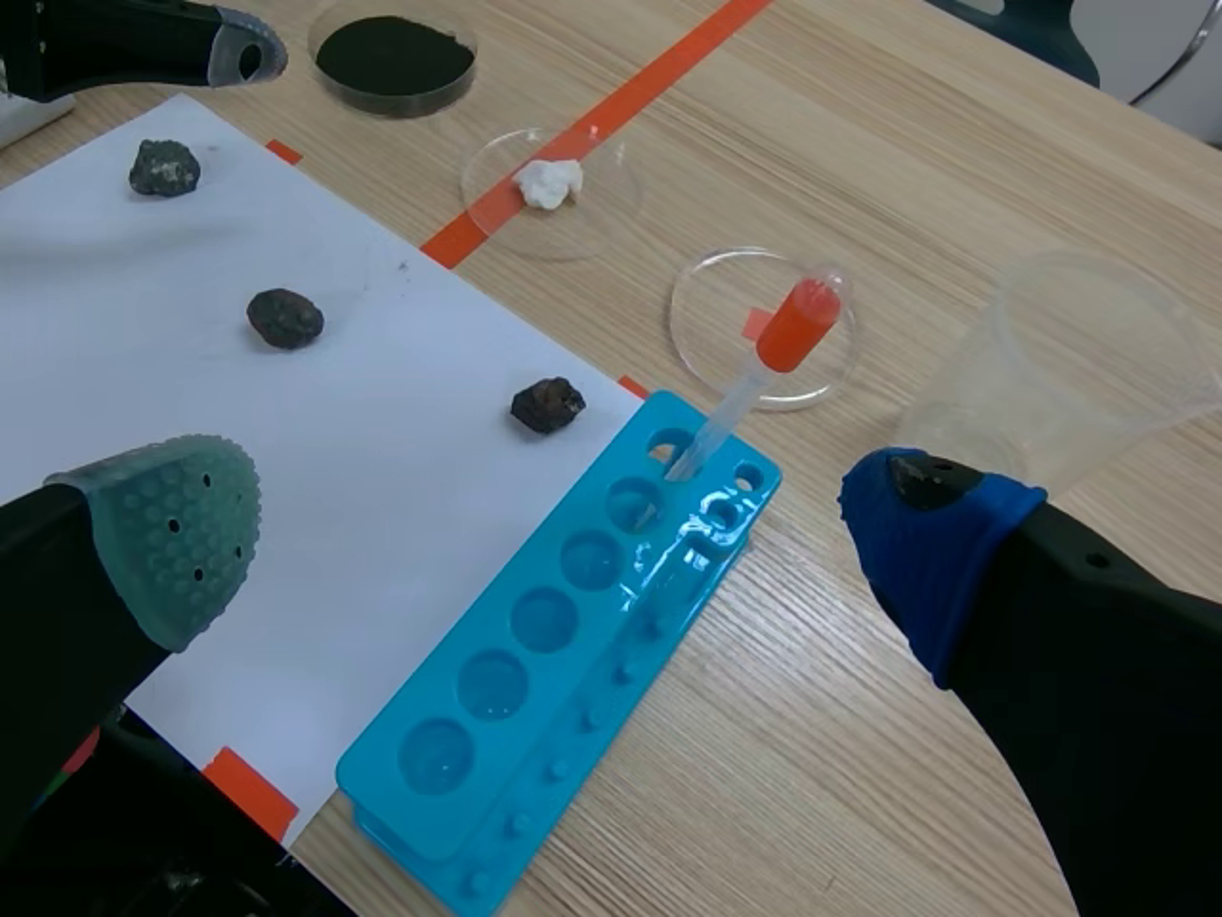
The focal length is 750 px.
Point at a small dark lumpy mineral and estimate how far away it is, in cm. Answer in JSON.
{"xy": [287, 319], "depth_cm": 30.3}
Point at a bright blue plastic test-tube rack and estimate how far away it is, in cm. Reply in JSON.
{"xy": [478, 755], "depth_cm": 18.7}
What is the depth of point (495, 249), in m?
0.35
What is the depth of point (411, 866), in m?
0.21
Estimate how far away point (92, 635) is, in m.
0.08
